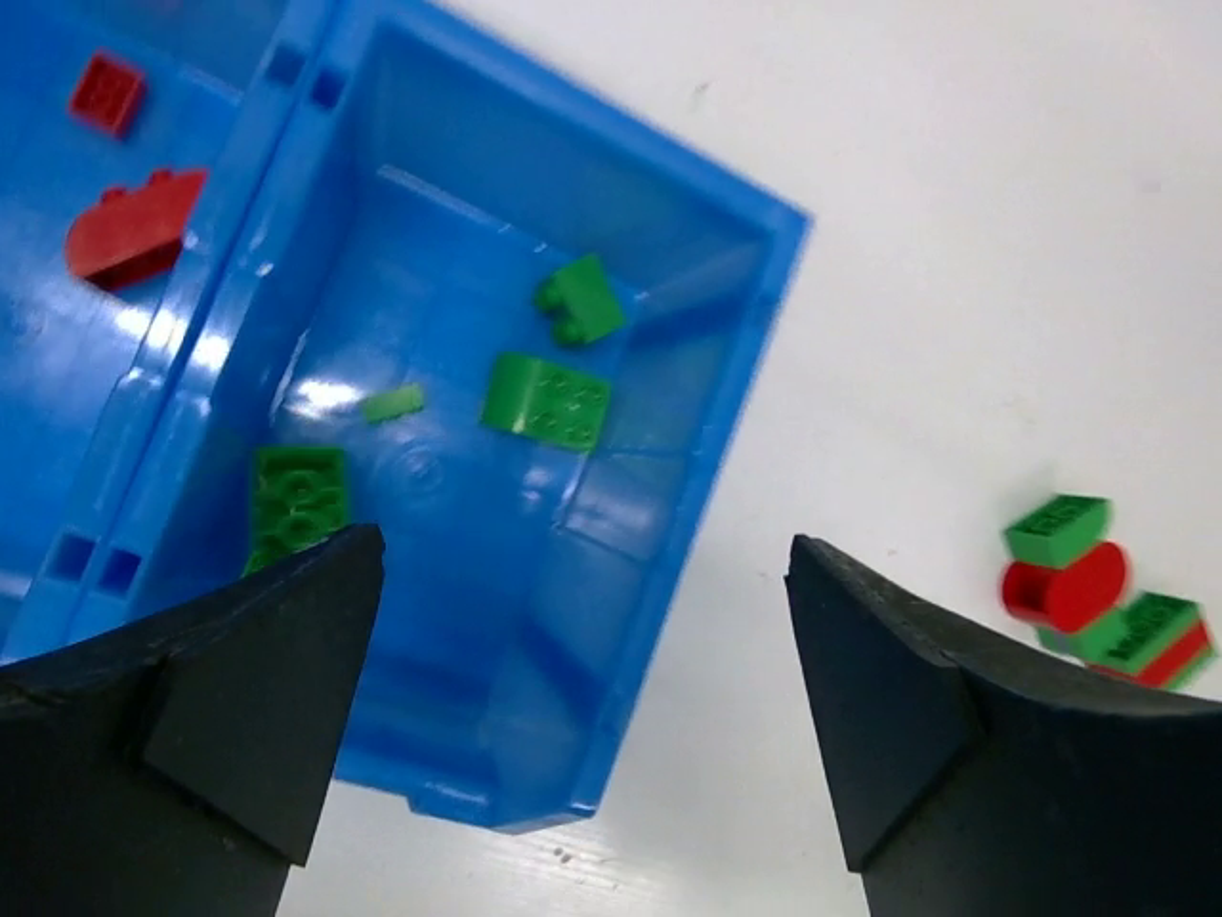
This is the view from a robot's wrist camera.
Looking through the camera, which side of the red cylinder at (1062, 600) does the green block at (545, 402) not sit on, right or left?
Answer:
Right.
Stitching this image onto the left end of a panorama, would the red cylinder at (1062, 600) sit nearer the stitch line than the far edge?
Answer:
Yes.
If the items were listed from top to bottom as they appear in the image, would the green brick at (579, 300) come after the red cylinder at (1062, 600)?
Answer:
No.
